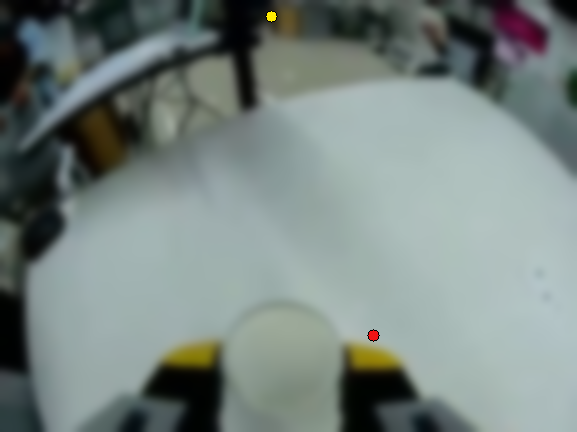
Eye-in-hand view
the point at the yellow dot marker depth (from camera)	3.576 m
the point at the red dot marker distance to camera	0.172 m
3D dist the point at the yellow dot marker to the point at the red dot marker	5.202 m
